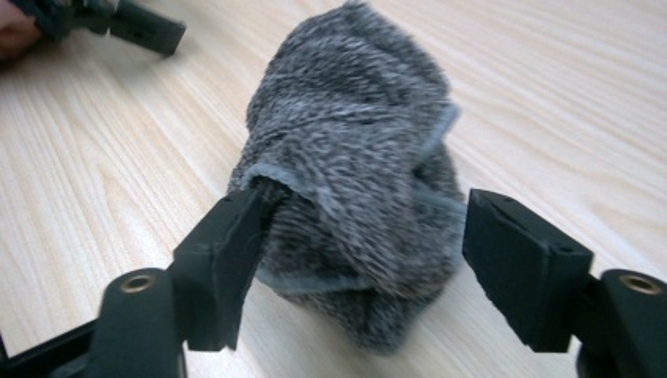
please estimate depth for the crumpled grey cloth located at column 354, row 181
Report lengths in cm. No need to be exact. That's 8 cm.
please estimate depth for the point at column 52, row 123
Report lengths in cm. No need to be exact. That's 21 cm.
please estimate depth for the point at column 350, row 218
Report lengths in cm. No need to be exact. That's 8 cm.
